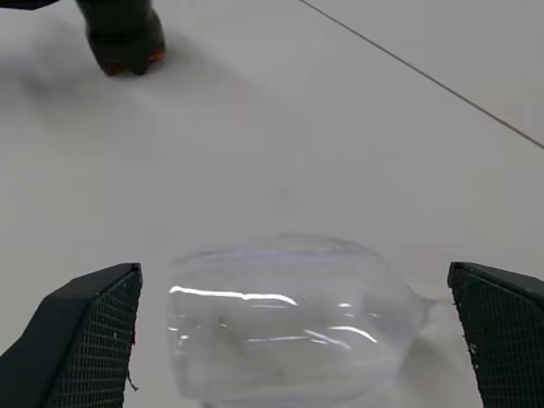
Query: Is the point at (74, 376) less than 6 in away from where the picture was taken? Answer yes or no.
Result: Yes.
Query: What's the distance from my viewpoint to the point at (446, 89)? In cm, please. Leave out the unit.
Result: 36.1
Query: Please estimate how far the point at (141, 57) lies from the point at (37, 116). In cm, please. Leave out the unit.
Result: 8.6
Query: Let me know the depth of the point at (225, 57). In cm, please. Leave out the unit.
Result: 40.5
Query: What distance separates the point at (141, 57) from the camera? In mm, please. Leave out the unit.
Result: 380
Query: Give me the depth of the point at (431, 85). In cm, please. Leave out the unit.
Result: 36.2
